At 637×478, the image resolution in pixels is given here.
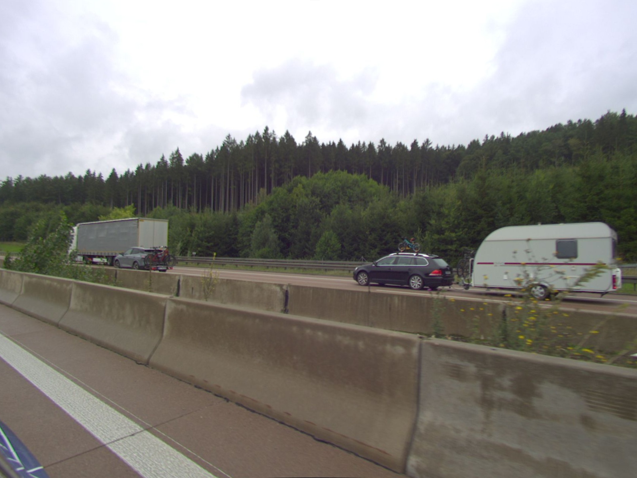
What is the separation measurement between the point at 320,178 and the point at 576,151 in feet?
133

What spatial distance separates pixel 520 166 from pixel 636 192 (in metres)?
17.4

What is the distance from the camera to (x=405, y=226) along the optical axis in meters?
42.9

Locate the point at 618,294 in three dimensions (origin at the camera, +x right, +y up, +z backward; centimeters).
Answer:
(889, -160, -1179)

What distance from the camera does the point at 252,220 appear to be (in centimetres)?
6035

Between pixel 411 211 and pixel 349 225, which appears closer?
pixel 349 225

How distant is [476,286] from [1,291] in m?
14.8

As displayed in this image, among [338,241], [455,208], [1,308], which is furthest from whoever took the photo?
[338,241]

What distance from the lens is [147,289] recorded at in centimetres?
998

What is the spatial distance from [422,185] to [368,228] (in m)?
7.23

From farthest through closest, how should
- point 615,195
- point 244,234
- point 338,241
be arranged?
1. point 244,234
2. point 338,241
3. point 615,195

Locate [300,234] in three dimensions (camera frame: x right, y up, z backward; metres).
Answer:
(-2.25, 0.58, -50.37)

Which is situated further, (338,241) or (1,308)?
(338,241)

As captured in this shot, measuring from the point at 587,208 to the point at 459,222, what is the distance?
376 inches

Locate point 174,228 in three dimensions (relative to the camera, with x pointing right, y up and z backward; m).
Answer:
(-11.58, 0.80, -31.97)

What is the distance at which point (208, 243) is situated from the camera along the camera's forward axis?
67006 mm

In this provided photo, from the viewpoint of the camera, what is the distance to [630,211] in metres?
28.3

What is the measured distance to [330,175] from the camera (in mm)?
66830

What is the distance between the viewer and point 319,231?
48766 mm

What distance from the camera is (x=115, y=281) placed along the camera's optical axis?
432 inches

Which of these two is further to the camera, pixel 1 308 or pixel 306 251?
pixel 306 251

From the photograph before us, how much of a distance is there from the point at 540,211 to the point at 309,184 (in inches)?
1438

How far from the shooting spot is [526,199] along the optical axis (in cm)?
4143
